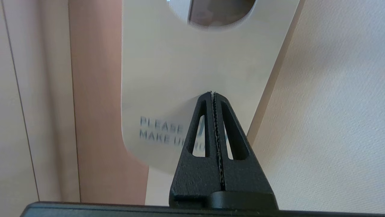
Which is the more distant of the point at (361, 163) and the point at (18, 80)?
The point at (18, 80).

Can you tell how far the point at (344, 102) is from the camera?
Approx. 117 millimetres.

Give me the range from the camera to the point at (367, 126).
Approx. 114 millimetres.

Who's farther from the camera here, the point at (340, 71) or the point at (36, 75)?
The point at (36, 75).

